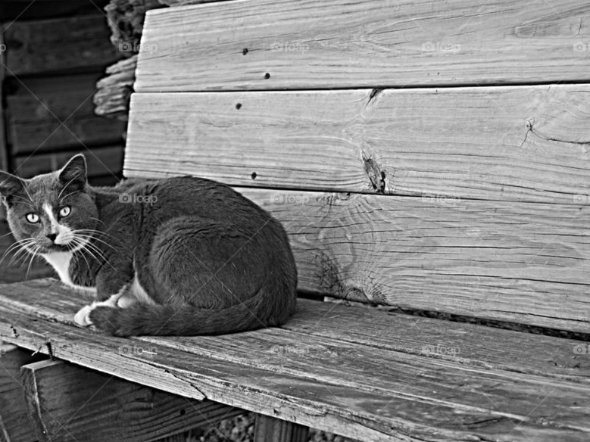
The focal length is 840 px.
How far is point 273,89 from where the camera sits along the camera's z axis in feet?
9.32

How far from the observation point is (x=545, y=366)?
73.8 inches

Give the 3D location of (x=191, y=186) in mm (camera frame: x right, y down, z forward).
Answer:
(-319, -106, 2573)

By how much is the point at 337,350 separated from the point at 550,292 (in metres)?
0.62

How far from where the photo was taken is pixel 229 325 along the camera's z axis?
224 cm

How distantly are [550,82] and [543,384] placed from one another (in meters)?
0.86

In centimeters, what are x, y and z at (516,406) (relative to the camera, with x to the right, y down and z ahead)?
(42, 35, 159)

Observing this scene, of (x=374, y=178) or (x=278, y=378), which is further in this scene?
(x=374, y=178)

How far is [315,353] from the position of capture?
2.03 m

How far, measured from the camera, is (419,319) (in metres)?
2.41

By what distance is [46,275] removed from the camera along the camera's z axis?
19.5ft

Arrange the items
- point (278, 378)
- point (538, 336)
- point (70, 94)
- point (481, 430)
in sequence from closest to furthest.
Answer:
point (481, 430) → point (278, 378) → point (538, 336) → point (70, 94)

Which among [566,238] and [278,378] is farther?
[566,238]

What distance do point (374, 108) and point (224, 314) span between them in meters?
0.80

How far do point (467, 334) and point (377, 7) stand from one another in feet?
3.35

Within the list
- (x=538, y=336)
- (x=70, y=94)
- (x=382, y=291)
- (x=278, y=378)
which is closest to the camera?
(x=278, y=378)

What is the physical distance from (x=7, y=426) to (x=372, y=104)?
4.90 ft

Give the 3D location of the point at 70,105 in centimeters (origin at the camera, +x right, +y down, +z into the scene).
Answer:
(-185, -95, 683)

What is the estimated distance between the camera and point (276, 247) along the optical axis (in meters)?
2.41

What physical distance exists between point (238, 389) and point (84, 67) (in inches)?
215

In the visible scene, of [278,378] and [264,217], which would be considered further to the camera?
[264,217]

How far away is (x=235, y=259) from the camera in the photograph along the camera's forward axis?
7.58 ft

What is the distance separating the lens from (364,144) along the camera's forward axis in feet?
8.57
